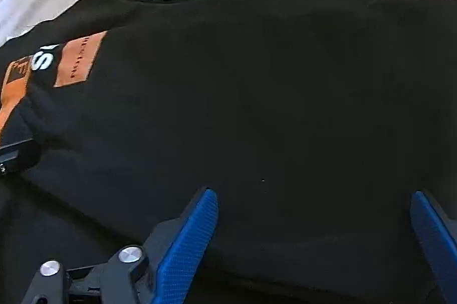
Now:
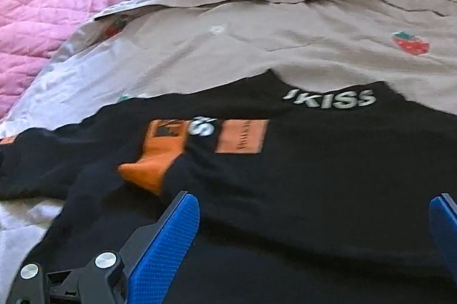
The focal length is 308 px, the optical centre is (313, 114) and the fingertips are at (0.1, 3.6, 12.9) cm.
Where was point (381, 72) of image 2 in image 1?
out of view
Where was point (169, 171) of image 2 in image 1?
[6, 126]
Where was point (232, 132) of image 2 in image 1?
[69, 57]
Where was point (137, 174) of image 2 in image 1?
out of view
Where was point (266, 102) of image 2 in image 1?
[119, 6]
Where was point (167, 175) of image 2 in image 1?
[4, 131]
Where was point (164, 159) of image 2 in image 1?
[7, 110]
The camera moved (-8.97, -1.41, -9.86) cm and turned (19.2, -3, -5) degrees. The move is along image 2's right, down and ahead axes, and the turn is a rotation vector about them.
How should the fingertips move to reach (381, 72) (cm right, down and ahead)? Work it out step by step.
Same point in image 1: out of view, so can't triangulate
Depth by eye ≈ 36.1 cm
Right of the camera ≈ 8.1 cm
Down from the camera ≈ -5.1 cm
From the fingertips = (right, down, depth) − fingertips = (8.1, -5.1, 36.1) − (0.1, 3.6, 12.9) = (8.0, -8.7, 23.2) cm
Between the fingers? no
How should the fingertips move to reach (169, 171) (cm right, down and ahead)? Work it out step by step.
Same point in image 1: (6, 126)
Lens distortion: too large to triangulate
Depth by eye ≈ 23.6 cm
Right of the camera ≈ -12.2 cm
Down from the camera ≈ 4.8 cm
From the fingertips = (right, down, depth) − fingertips = (-12.2, 4.8, 23.6) − (0.1, 3.6, 12.9) = (-12.3, 1.2, 10.7) cm
Between the fingers? no
